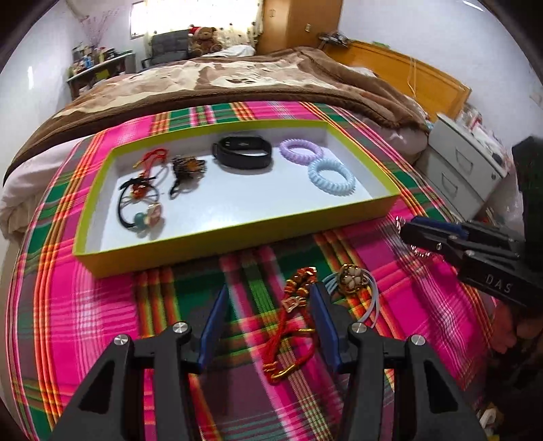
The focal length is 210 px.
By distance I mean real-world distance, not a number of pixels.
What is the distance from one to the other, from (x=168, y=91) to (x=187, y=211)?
695 mm

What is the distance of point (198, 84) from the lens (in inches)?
24.45

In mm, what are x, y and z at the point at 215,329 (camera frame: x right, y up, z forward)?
(-24, -44, 86)

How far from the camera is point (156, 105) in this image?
0.379 m

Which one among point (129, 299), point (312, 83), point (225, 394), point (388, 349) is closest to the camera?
point (388, 349)

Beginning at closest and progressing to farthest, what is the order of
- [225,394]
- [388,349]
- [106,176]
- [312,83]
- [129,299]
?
[388,349] < [225,394] < [129,299] < [106,176] < [312,83]

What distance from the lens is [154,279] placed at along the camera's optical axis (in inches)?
5.10

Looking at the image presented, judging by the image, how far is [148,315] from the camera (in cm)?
11.4

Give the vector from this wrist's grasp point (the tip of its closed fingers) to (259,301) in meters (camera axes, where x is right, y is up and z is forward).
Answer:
(-0.006, -0.009, 0.001)

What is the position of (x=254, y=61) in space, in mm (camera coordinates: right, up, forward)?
(-109, 1327, 1200)

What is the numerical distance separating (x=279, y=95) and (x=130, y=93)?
631 millimetres

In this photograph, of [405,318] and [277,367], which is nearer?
[277,367]

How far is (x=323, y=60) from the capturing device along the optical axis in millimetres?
1070

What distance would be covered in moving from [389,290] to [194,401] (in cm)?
15.9

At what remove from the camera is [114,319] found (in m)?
0.106

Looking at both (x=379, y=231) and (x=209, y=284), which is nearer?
(x=209, y=284)

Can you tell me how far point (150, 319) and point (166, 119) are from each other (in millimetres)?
318

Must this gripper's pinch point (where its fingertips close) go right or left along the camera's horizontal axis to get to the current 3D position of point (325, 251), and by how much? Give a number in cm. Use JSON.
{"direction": "right", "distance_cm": 4.6}

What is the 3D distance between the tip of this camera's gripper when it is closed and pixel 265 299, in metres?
0.009

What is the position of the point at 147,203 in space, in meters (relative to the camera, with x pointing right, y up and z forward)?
(-0.112, 0.028, 0.170)

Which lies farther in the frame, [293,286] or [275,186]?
[275,186]

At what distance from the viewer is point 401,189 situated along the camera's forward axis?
0.228m

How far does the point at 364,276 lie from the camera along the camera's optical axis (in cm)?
14.3

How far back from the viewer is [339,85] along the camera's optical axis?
0.856 m

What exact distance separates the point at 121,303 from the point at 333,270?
0.517ft

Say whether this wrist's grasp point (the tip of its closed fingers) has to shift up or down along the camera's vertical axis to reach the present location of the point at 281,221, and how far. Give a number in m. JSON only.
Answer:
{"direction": "up", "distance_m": 0.043}

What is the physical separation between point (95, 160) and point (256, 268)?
28.3cm
